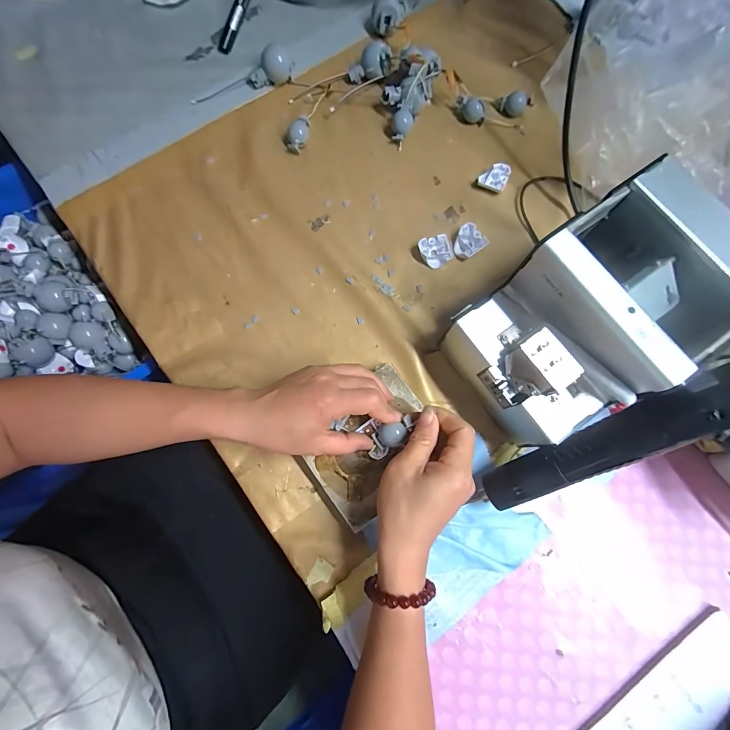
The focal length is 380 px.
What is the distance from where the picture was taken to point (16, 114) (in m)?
0.466

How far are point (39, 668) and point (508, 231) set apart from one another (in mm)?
506

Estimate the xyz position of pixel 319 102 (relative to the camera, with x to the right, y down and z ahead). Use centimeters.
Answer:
(-5.5, -31.5, 45.2)

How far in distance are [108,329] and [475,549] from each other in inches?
19.24

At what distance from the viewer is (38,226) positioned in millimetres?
526

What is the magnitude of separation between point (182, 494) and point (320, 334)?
0.239m

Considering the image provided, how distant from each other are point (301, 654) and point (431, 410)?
366 millimetres

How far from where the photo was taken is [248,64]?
0.469 m

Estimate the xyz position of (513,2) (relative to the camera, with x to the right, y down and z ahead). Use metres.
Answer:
(0.193, -0.472, 0.491)

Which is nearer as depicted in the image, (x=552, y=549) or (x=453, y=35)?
(x=552, y=549)

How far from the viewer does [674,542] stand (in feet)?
1.165

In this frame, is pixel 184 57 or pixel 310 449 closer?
pixel 310 449

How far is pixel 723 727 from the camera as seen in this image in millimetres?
319

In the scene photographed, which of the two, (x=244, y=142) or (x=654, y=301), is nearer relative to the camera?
(x=654, y=301)

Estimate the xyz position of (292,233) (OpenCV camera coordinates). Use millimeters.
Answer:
(-79, -144, 412)

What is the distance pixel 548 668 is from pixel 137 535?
0.407m

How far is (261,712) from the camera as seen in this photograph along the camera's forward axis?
0.426 metres

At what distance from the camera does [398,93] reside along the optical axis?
0.432 meters

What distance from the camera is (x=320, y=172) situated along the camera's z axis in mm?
433

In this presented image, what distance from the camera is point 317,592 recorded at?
12.96 inches

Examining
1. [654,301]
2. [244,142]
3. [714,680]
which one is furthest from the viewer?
[244,142]

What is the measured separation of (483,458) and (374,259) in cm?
23.2

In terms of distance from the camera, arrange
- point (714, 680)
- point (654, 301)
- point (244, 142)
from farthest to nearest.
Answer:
point (244, 142)
point (714, 680)
point (654, 301)
